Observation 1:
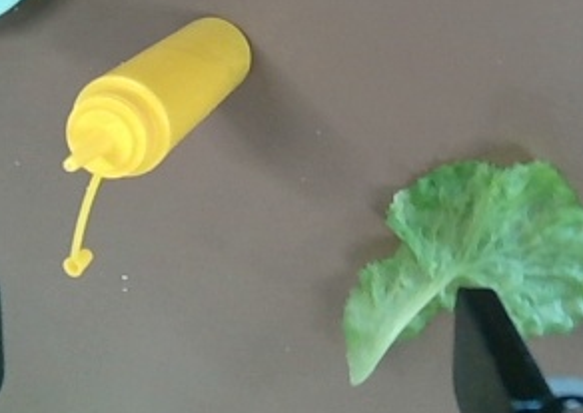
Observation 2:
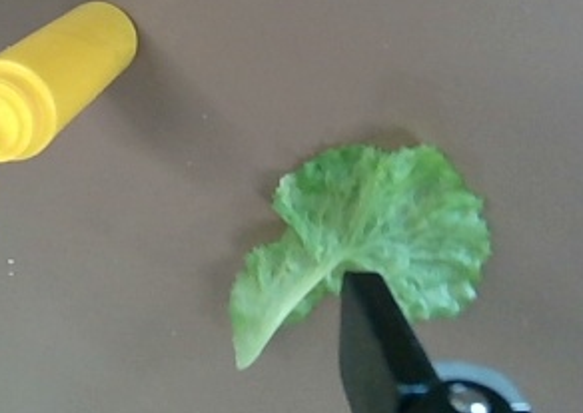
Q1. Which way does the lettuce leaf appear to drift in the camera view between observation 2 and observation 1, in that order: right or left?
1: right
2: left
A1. 1

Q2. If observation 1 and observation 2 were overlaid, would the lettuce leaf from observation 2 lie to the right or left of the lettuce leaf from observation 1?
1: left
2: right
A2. 1

